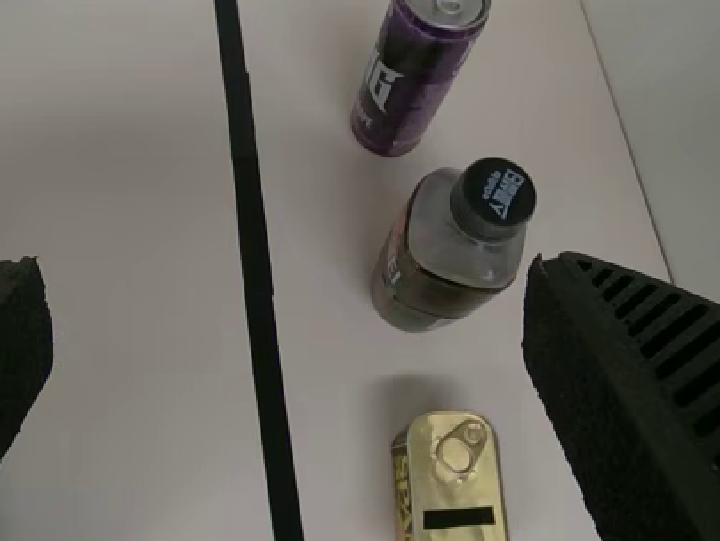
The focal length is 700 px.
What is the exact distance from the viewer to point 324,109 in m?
0.530

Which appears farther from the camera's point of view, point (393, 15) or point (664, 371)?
point (393, 15)

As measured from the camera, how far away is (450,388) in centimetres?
47.9

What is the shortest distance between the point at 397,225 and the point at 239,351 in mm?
138

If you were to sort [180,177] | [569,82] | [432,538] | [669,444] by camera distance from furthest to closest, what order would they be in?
[569,82]
[180,177]
[432,538]
[669,444]

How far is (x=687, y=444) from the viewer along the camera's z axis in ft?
0.245

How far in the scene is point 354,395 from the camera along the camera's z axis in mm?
465

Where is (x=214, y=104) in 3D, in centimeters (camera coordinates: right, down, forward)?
(-10.9, -12.5, 51.4)

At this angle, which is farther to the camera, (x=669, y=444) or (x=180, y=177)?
(x=180, y=177)

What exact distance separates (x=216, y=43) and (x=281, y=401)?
27.8cm

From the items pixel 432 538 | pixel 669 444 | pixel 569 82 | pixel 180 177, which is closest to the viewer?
pixel 669 444

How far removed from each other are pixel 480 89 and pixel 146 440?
36.5 cm

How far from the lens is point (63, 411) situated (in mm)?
426

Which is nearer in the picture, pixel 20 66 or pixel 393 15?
pixel 393 15

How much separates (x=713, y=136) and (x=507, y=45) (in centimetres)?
18.4

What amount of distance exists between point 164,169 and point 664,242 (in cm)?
38.2

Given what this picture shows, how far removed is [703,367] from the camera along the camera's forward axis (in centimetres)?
8.4

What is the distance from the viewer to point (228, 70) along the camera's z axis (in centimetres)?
52.5

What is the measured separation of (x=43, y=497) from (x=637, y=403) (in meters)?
0.411

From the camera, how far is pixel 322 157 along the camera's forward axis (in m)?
0.516

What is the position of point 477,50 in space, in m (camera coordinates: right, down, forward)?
(0.098, -0.184, 0.577)

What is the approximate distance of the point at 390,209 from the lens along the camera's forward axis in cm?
51.3

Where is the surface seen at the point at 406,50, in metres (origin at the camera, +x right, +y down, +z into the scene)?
(0.027, -0.131, 0.411)
